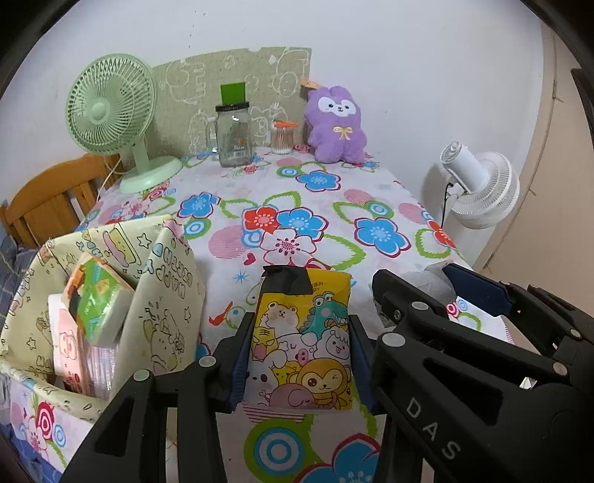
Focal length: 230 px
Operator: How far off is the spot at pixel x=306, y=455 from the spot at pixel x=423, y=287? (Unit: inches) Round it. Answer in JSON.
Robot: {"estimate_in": 6}
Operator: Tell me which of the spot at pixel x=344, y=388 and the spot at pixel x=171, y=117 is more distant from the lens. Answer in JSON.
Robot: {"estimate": "spot at pixel x=171, y=117"}
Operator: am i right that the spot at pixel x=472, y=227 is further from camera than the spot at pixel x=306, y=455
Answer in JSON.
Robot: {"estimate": true}
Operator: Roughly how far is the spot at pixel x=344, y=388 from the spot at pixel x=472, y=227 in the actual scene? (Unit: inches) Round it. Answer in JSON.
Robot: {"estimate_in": 28}
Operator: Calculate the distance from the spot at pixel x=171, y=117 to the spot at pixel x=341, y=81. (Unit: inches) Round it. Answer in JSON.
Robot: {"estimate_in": 18}
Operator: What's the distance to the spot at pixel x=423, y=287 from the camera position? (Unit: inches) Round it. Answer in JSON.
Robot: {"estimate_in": 5}
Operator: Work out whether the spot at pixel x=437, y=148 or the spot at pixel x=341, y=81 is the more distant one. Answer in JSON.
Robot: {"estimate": "spot at pixel x=437, y=148"}
